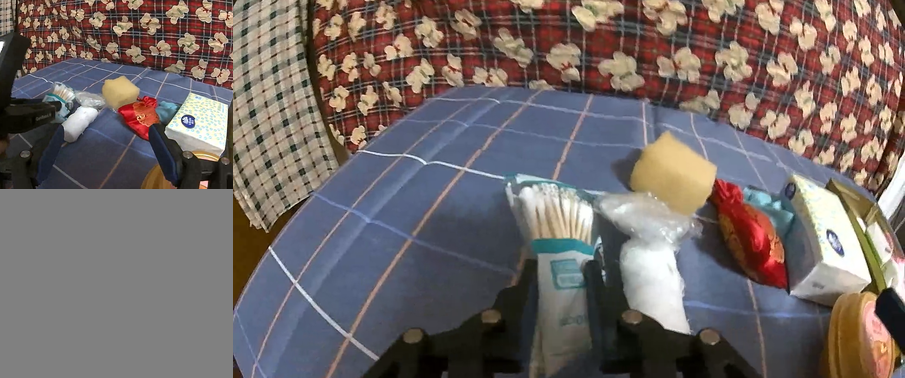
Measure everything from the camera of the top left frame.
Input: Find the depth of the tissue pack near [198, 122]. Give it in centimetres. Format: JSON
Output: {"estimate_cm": 17.8}
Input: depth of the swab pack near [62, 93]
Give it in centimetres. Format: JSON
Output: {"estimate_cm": 26.4}
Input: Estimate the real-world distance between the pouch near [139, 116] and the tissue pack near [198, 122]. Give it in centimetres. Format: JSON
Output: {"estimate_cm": 9.4}
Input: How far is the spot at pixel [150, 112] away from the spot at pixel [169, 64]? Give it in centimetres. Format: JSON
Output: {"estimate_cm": 30.9}
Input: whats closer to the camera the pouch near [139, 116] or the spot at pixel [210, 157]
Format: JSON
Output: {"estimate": "spot at pixel [210, 157]"}
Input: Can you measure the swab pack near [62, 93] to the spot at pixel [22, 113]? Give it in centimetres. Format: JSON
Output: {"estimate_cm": 15.7}
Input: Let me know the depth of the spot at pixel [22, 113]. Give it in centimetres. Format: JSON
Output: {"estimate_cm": 10.9}
